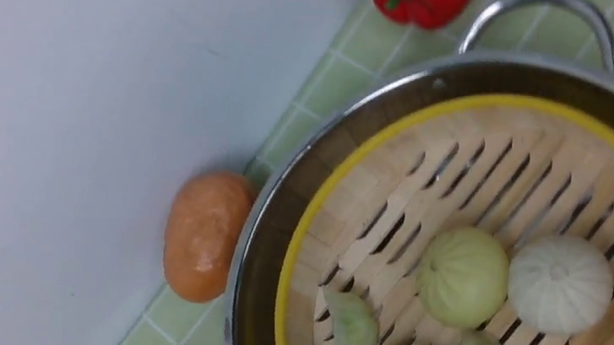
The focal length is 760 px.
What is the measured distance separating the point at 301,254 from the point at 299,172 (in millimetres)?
53

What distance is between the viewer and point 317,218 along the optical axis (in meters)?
0.45

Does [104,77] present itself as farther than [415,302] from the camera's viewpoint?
No

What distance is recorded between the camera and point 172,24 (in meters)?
0.41

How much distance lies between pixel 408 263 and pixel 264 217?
0.300 ft

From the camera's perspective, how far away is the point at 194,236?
1.562 ft

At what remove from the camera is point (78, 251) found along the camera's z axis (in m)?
0.43

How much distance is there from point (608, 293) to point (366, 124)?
0.571 ft

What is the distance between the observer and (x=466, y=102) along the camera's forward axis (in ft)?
1.42

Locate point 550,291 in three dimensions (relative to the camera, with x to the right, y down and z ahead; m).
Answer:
(0.126, 0.062, 0.388)

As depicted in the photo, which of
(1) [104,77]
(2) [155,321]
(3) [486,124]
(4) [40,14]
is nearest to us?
(4) [40,14]

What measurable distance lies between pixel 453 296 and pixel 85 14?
9.27 inches

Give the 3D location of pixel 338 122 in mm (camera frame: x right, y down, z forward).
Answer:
(19, -30, 469)

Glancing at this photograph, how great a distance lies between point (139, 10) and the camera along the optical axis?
0.39m

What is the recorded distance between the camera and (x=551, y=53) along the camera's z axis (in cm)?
49.3

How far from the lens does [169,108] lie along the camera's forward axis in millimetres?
434

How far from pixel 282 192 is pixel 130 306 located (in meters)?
0.13

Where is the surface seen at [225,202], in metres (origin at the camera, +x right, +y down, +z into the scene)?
(-0.050, 0.019, 0.477)

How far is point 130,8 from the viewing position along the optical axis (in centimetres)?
38.1

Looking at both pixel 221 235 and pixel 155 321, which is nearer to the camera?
pixel 221 235

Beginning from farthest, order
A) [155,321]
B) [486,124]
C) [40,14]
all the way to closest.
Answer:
[155,321] → [486,124] → [40,14]

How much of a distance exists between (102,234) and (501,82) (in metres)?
0.24

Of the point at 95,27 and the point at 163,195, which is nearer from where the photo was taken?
the point at 95,27
